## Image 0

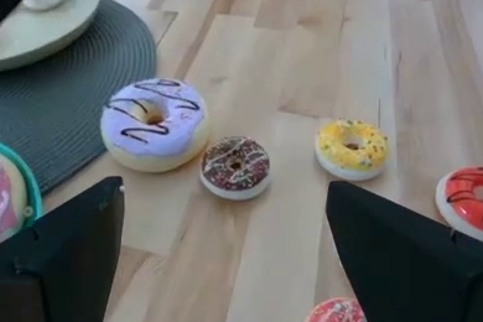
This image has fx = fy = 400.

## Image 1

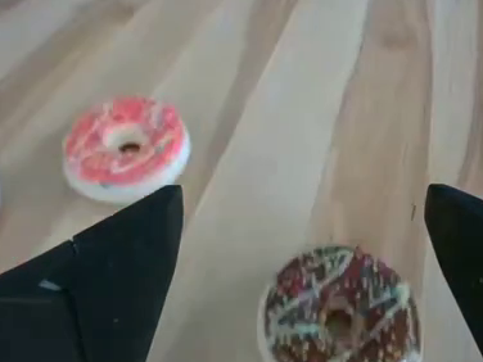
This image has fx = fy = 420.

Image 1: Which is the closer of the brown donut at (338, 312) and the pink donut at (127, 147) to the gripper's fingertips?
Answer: the brown donut
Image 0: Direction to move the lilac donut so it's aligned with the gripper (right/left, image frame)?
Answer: right
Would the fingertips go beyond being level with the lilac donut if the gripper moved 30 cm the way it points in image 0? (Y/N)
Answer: Y
